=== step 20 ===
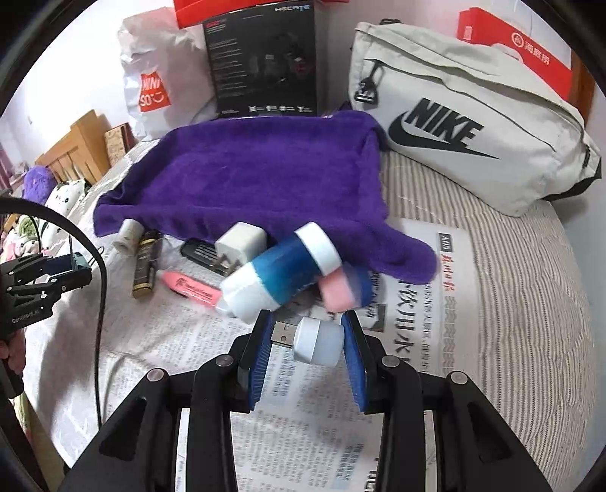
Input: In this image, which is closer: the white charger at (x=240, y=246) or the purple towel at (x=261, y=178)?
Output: white charger
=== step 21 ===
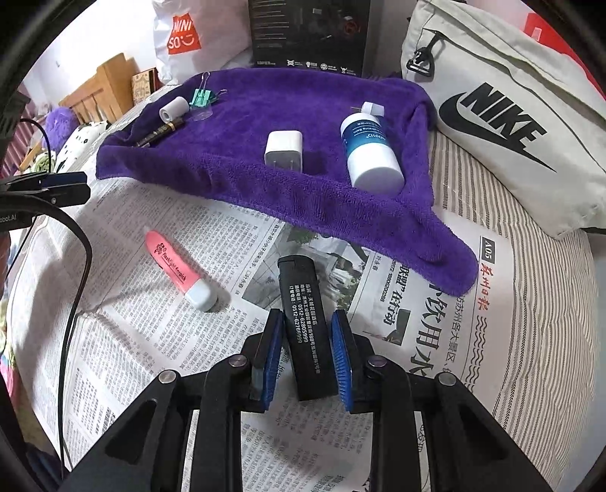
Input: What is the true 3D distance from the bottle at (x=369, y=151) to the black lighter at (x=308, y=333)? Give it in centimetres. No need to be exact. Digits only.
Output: 12
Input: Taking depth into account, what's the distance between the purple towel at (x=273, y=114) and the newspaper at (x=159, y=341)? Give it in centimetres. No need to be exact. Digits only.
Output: 25
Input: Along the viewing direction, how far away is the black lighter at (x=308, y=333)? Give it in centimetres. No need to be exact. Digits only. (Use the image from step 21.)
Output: 11
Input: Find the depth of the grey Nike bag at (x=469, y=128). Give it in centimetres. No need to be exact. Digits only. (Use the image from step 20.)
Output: 19
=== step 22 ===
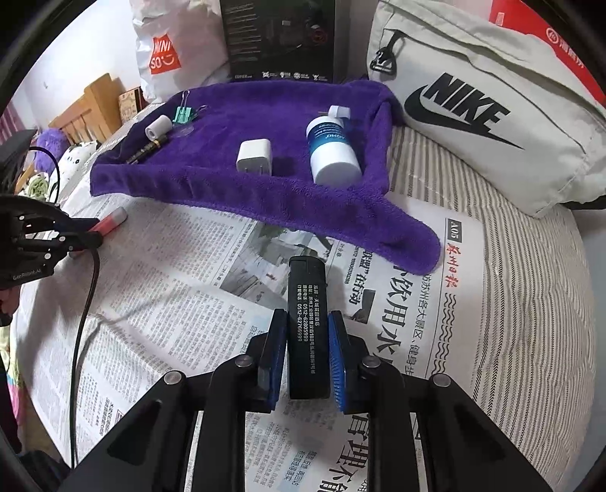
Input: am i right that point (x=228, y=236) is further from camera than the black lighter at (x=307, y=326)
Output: yes
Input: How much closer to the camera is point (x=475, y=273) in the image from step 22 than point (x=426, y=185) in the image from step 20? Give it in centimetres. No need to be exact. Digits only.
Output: 11
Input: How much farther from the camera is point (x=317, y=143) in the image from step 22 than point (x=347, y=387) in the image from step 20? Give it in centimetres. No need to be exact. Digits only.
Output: 4
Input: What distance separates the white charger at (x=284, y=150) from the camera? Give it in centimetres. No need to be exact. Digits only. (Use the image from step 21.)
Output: 15
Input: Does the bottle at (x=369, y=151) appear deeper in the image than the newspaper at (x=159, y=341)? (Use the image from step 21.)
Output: yes
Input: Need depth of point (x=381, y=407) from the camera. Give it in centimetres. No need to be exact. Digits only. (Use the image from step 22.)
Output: 6
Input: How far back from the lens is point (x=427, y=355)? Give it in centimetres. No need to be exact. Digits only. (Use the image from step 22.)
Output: 12
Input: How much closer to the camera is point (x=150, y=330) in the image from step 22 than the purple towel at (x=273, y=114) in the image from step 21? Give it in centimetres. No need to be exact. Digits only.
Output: 10
